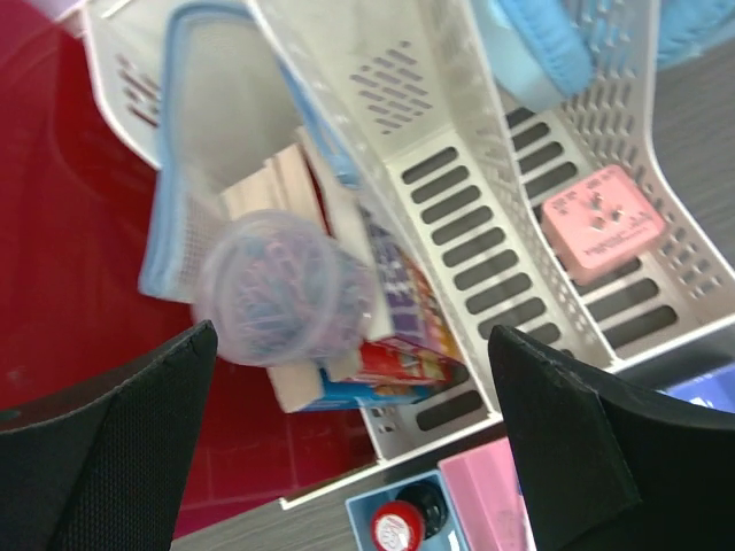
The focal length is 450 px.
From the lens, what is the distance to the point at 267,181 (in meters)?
0.24

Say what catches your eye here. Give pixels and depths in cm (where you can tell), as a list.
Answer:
- clear round tub [277, 302]
- white file rack [459, 194]: 41.9 cm
- pink block [602, 220]: 31.2 cm

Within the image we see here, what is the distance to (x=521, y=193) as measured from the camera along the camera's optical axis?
0.29 meters

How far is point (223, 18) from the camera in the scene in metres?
0.24

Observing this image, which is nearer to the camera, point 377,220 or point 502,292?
point 377,220

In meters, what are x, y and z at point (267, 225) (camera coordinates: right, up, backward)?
(-0.039, 0.020, -0.174)

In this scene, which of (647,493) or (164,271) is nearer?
(647,493)

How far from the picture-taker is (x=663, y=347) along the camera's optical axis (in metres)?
0.26

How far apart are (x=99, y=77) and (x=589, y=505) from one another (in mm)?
241

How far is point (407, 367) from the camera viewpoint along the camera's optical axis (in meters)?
0.27

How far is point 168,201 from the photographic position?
21.1cm

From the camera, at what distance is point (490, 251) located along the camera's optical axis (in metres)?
0.40

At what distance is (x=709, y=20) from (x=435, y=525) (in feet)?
1.21

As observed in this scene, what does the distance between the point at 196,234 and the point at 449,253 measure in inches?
9.56

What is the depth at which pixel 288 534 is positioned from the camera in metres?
0.40

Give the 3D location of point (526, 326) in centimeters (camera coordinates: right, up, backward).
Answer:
(13.0, -4.0, -37.1)

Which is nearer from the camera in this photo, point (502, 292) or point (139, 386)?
point (139, 386)

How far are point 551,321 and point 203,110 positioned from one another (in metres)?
0.30
